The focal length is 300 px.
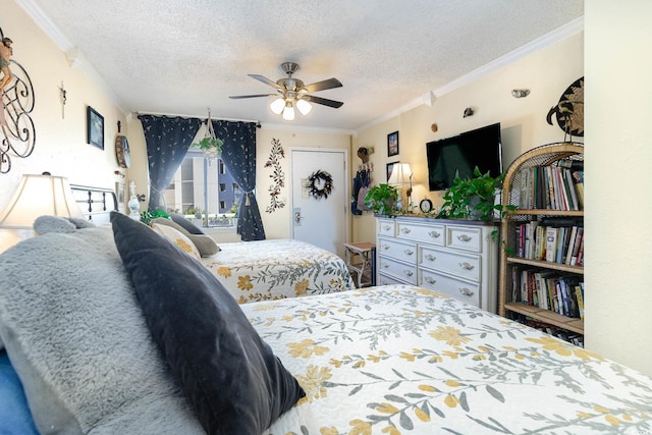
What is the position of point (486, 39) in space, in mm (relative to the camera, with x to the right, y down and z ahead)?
(1277, -1419, 2393)

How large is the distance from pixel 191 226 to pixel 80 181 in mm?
957

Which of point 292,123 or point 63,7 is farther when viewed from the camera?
point 292,123

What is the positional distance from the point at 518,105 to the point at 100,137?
13.0ft

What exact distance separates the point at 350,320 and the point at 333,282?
1287 millimetres

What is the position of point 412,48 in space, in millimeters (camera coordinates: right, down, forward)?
(717, -1408, 2502)

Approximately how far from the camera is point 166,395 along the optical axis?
1.86 feet

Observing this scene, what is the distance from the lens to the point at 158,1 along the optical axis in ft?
6.16

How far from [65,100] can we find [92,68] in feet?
2.20

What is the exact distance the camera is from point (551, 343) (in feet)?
3.51

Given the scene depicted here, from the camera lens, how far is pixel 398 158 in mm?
4234

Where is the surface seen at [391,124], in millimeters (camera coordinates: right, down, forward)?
(956, -1349, 4375)

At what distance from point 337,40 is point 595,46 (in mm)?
1616

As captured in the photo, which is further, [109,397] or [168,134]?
[168,134]

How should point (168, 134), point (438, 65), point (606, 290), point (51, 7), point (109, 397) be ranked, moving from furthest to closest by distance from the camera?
point (168, 134) → point (438, 65) → point (51, 7) → point (606, 290) → point (109, 397)

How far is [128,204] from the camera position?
3.77 m

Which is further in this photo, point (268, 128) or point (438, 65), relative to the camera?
point (268, 128)

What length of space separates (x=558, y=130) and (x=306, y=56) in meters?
2.13

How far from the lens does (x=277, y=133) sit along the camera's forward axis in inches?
193

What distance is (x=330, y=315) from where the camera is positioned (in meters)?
1.34

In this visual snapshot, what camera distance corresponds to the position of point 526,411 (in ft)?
2.36

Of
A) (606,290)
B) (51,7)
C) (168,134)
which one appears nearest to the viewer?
(606,290)

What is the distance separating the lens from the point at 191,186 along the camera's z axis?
470cm
